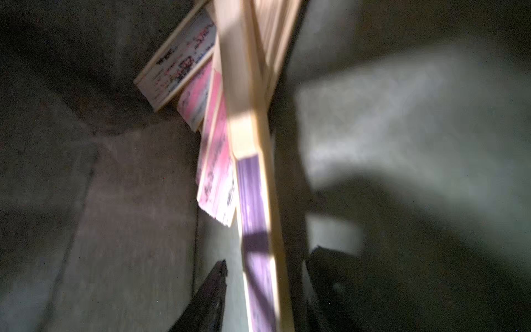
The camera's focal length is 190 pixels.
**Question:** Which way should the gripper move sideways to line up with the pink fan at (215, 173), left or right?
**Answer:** left

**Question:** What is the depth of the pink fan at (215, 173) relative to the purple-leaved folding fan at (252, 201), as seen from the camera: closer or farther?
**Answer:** farther

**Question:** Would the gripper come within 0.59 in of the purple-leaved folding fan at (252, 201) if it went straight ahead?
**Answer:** no

